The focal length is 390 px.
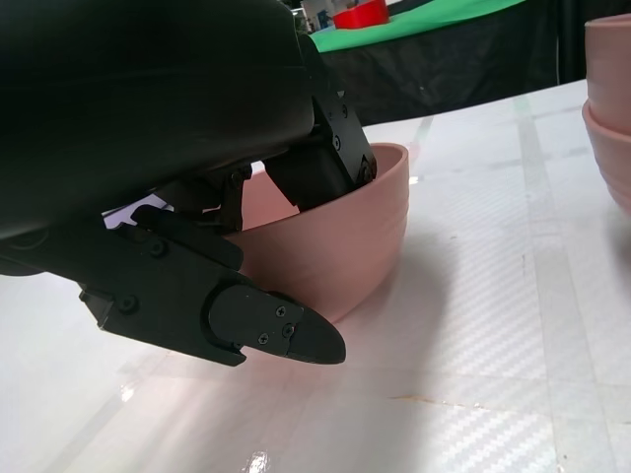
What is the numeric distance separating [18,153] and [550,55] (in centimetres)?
69.9

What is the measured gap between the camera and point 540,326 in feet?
0.437

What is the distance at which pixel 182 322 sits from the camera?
0.088 meters

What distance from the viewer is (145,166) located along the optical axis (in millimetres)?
63

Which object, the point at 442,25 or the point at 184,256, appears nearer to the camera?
the point at 184,256

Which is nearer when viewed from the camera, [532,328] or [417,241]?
[532,328]

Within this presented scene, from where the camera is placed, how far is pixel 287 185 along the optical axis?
12.8cm

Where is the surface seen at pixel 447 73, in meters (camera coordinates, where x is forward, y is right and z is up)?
(0.630, 0.205, 0.265)

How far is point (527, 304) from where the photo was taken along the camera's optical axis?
0.144 m

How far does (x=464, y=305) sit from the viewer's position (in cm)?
15.5

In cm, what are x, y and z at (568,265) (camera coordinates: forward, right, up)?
(15.5, 9.9, -1.1)

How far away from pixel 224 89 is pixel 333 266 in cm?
7.3

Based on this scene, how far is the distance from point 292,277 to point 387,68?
606mm

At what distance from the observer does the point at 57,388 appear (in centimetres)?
20.1

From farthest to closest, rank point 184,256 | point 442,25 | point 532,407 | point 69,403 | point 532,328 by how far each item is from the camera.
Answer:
point 442,25 → point 69,403 → point 532,328 → point 532,407 → point 184,256

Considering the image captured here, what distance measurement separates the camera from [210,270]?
0.305 ft

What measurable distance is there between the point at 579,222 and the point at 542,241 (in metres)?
0.022

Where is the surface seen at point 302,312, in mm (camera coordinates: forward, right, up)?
(112, -5, -22)

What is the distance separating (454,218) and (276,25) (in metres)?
0.166

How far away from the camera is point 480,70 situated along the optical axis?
0.615 meters

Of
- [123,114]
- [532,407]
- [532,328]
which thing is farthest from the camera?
[532,328]

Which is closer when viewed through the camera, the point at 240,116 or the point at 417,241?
the point at 240,116
